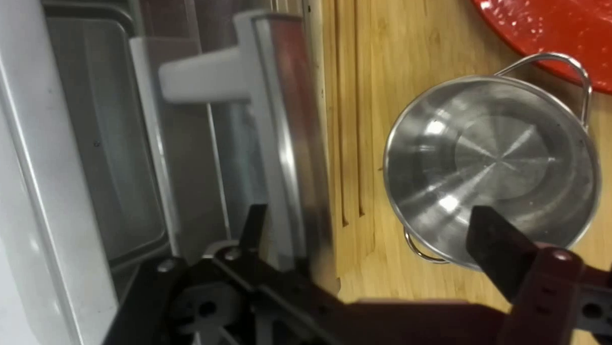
The steel pot at (494, 161) sits 24.7 cm from the camera.
The camera is separated from the spot at (337, 7) by 26.2 cm.
The spot at (416, 217) is farther from the camera than the spot at (468, 238) by 8.6 cm.
The range from the camera to the spot at (95, 177) is 39.3 cm.
Of the spot at (402, 21) and the spot at (251, 196), the one in front from the camera's view is the spot at (402, 21).
The 3D distance between the steel pot at (494, 161) and the spot at (251, 196) comes to 21.0 cm.
The spot at (460, 141) is at a depth of 25.5 cm.
